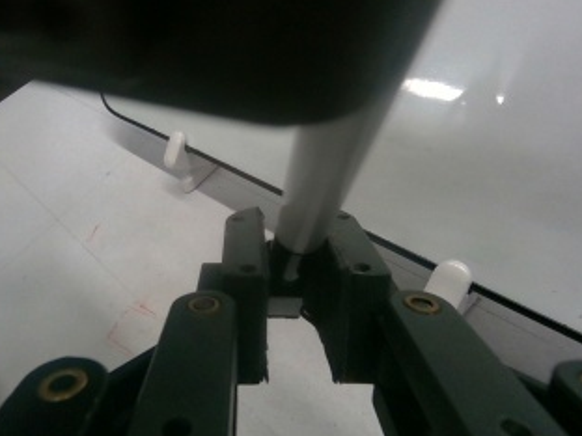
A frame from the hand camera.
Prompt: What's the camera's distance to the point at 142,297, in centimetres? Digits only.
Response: 21.9

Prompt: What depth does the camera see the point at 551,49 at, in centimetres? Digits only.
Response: 13.6

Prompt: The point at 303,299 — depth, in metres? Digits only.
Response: 0.096

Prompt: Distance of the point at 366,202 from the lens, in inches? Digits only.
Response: 6.8

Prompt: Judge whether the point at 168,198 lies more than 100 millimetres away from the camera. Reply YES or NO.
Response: YES

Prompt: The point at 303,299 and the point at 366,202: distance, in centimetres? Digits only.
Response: 8.5

